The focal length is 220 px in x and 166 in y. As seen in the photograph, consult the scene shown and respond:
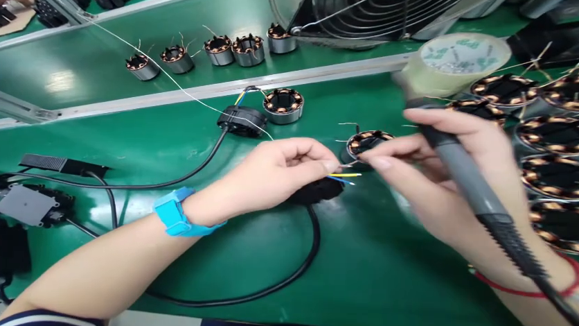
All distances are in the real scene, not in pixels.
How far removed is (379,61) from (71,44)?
807 millimetres

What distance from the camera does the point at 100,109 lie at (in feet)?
1.126

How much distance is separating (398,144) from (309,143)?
6.5 centimetres

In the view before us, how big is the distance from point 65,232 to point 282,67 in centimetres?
54.9

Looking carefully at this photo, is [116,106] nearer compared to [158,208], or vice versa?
[158,208]

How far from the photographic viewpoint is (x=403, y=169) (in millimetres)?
183

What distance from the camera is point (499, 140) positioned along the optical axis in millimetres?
168

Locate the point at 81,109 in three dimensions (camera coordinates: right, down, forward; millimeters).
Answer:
(-439, -147, 344)

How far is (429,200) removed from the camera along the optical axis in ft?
0.577

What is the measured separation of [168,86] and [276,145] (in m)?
0.373

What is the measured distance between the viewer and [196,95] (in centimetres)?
32.6

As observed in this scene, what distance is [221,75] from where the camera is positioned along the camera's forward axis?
1.291 feet

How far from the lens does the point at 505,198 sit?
16.0 cm

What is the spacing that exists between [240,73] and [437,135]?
351mm

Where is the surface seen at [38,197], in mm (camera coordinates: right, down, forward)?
(-370, 74, 237)

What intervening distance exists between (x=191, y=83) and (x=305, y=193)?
37.5 cm

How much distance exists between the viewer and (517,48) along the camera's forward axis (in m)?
0.349

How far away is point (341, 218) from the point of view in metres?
0.283

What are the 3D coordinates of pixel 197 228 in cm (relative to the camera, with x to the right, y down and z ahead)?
(-7.9, 7.5, 17.6)
